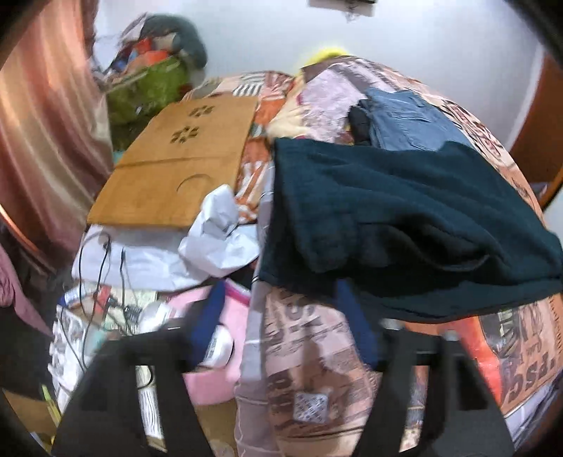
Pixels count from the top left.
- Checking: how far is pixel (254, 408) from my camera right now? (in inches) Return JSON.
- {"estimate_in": 7.0}
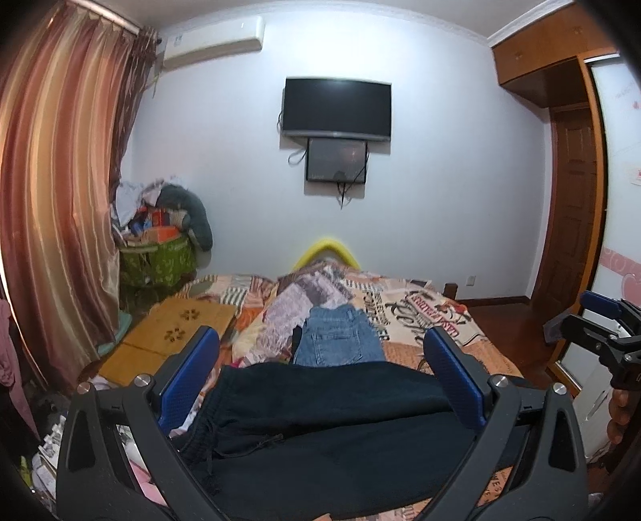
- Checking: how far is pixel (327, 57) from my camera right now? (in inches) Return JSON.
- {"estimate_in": 52.8}
